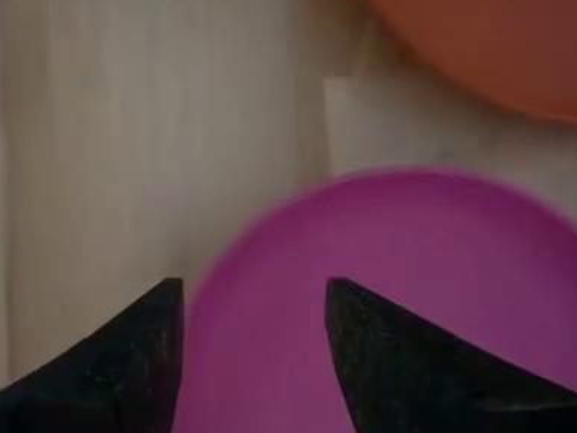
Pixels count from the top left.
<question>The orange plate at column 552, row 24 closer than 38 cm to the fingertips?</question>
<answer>Yes</answer>
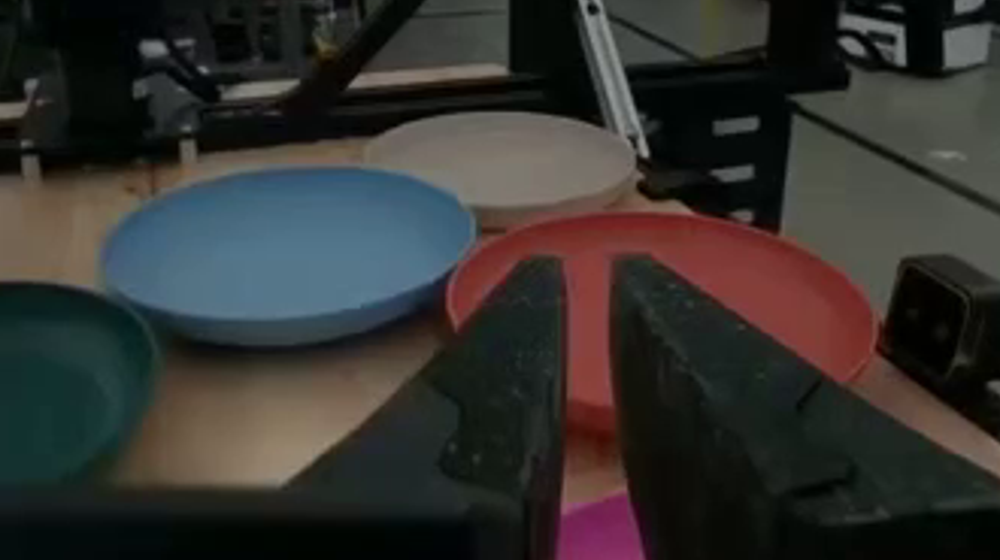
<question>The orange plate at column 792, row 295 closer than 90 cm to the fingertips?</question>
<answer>Yes</answer>
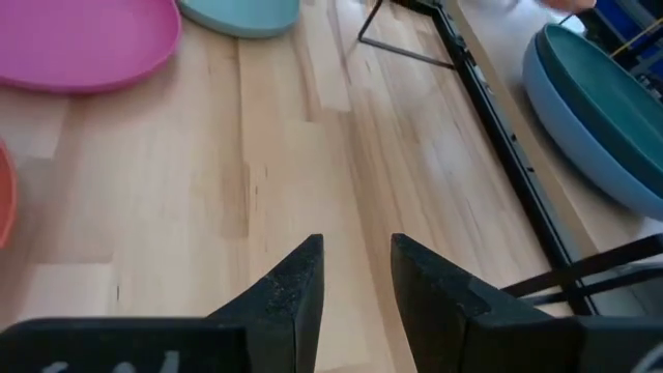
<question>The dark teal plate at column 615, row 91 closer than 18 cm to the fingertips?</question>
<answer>No</answer>
